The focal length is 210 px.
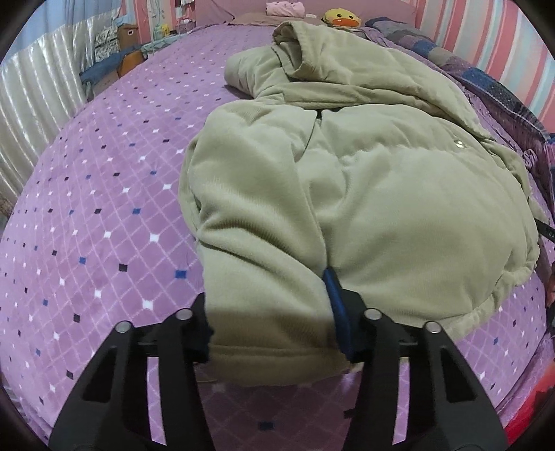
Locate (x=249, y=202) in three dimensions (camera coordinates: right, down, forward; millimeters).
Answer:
(-13, -11, 103)

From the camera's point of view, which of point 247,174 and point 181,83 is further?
point 181,83

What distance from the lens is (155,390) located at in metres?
0.088

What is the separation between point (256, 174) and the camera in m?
0.108

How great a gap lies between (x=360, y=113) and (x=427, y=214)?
12.4 cm

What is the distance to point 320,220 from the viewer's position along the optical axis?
114 millimetres

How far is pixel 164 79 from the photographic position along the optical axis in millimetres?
331

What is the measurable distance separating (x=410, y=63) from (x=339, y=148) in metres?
0.242

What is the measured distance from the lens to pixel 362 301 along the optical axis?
8.7cm

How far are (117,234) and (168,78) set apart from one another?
1.257 feet

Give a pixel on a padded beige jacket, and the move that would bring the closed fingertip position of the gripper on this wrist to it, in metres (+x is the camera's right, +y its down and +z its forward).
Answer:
(346, 180), offset (0.043, -0.062, -0.007)

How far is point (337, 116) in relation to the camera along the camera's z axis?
17.7cm

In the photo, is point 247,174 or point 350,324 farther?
point 247,174

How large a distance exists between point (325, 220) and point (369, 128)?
97 mm

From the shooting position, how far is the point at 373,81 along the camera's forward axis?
186mm

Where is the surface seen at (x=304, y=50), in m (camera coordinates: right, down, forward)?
(0.029, -0.180, 0.166)

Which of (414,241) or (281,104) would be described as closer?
(414,241)

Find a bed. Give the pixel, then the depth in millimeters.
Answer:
[103,208], 157 millimeters

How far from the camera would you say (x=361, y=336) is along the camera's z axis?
0.069 meters
